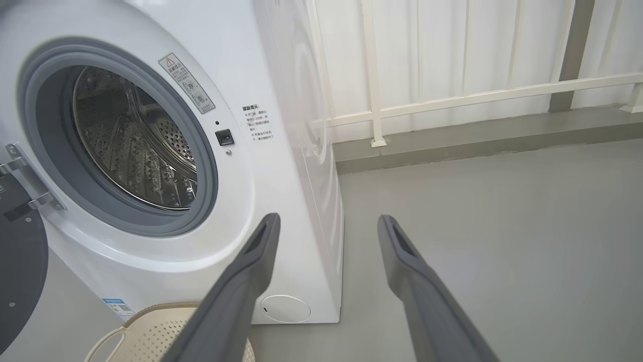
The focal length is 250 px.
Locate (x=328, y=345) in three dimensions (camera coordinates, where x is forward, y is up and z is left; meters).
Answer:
(0.513, -0.352, -0.015)

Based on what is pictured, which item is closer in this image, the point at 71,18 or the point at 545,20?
the point at 71,18

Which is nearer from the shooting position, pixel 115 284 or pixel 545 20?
pixel 115 284

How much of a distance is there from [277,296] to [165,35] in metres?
0.476

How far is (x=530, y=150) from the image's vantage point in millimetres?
976

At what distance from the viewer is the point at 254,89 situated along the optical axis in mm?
301

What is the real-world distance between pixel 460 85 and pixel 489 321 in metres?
0.909

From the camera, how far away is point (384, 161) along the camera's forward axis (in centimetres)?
109.5

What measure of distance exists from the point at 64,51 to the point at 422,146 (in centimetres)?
111.0

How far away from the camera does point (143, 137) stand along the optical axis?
0.670 meters

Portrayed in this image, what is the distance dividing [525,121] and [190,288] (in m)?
1.407

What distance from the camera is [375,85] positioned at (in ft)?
3.325

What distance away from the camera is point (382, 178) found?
105.6 cm

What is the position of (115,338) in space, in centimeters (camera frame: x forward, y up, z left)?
(63.9, -43.7, 57.0)

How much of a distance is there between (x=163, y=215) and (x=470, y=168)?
41.02 inches

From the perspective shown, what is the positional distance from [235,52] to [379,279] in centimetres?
58.6

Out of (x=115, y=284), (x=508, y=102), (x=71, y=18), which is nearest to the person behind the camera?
(x=71, y=18)

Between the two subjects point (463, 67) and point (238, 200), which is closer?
point (238, 200)

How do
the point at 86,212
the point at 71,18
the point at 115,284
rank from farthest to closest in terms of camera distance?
1. the point at 115,284
2. the point at 86,212
3. the point at 71,18

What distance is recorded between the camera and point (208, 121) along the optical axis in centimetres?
34.9

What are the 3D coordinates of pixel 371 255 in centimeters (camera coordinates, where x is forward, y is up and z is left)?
(70.1, -21.7, -14.5)

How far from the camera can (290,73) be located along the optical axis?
1.160ft

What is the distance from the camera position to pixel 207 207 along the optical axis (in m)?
0.426
